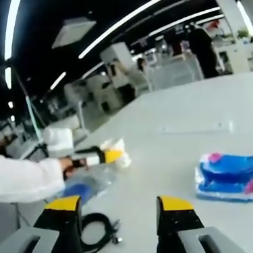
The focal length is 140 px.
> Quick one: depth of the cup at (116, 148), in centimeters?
37.4 centimeters
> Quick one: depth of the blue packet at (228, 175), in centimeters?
19.7 centimeters
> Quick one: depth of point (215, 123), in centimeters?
38.2 centimeters
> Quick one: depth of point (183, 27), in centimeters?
243.3 centimeters
